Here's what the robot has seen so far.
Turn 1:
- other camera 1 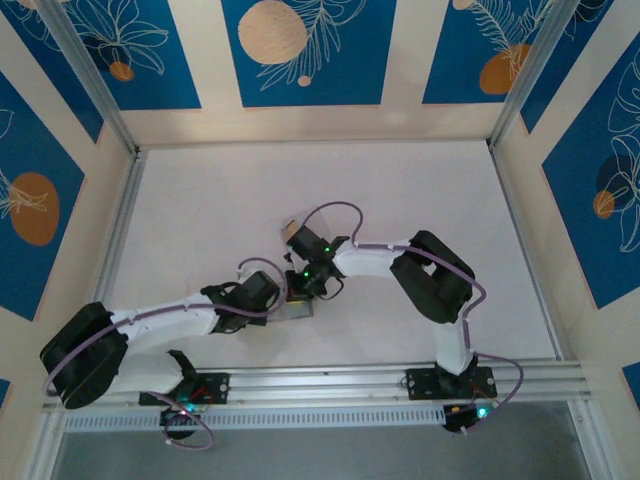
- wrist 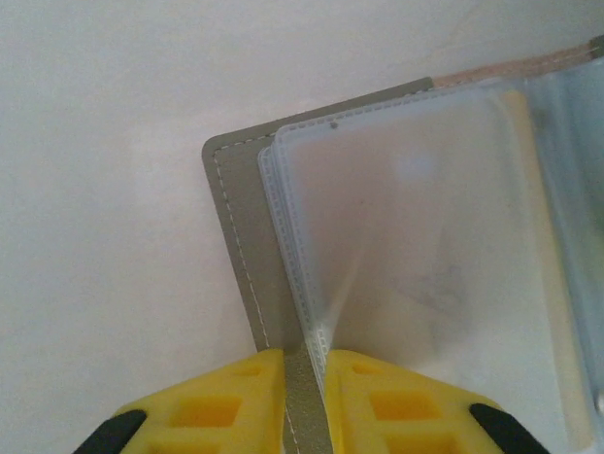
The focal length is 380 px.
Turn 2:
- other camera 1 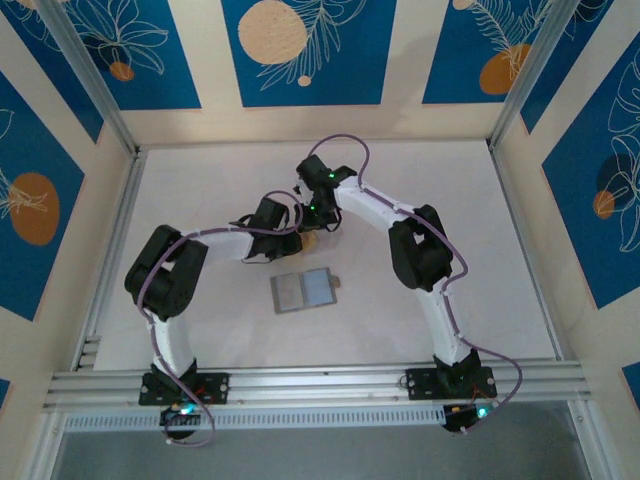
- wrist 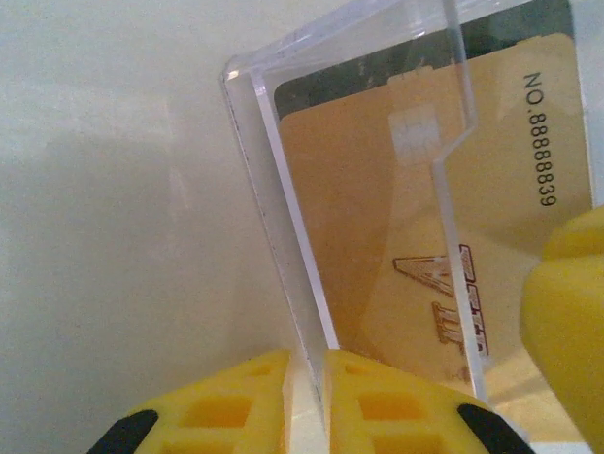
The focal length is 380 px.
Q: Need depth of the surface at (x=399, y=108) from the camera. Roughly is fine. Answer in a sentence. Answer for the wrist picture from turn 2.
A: The camera is separated from the surface at (x=399, y=108) by 8 cm.
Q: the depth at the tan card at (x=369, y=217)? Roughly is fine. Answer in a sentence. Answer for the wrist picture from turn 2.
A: The picture puts the tan card at (x=369, y=217) at a depth of 8 cm.
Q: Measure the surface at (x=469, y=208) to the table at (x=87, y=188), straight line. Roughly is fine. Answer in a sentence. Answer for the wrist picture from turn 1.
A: The table at (x=87, y=188) lies at a distance from the surface at (x=469, y=208) of about 10 cm.
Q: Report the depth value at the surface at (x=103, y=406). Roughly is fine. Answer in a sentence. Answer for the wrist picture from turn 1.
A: Along the camera's viewing axis, the surface at (x=103, y=406) is 10 cm out.
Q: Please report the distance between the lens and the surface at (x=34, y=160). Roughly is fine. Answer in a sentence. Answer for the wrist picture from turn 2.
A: The surface at (x=34, y=160) is at a depth of 7 cm.
